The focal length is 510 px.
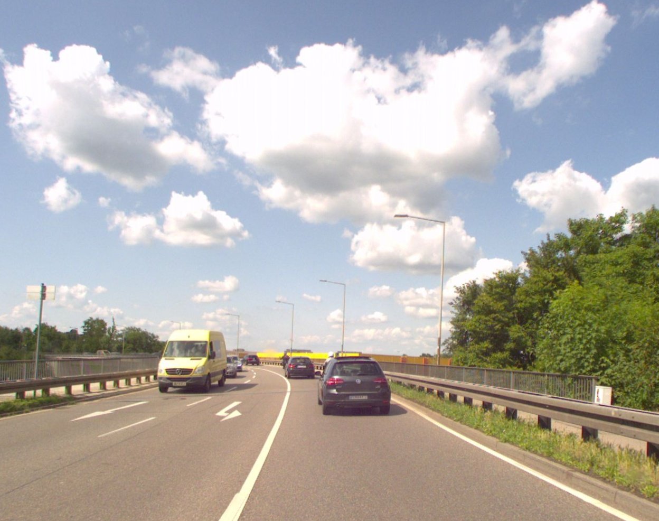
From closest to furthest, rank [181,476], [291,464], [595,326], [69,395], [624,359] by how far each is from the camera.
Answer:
[181,476] → [291,464] → [624,359] → [595,326] → [69,395]

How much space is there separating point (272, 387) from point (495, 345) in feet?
35.4

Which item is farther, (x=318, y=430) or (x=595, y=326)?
(x=595, y=326)

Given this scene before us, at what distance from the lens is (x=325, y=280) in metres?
51.3

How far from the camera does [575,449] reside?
256 inches

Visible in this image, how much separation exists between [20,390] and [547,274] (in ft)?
64.8

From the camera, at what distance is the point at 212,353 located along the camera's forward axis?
21.5 m

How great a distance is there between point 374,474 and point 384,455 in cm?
116

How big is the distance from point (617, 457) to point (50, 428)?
10.4m

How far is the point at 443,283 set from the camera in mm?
26915

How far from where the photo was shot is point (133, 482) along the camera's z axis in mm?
5823

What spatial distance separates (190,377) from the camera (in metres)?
19.8

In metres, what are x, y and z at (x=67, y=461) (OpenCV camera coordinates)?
(-3.79, 2.84, 7.01)

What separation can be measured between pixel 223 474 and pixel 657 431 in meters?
5.07

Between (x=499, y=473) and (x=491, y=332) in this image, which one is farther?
(x=491, y=332)

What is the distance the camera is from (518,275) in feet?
77.9

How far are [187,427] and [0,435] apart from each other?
11.4ft

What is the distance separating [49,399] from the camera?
1469cm

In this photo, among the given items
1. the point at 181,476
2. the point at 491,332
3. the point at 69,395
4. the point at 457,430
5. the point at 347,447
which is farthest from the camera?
the point at 491,332

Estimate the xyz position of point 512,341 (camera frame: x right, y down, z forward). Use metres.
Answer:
(8.69, 3.84, 24.10)

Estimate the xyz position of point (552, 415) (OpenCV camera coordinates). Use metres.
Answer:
(3.28, 2.25, 7.27)

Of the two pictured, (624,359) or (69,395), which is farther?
(69,395)

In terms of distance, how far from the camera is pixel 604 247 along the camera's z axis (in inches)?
975
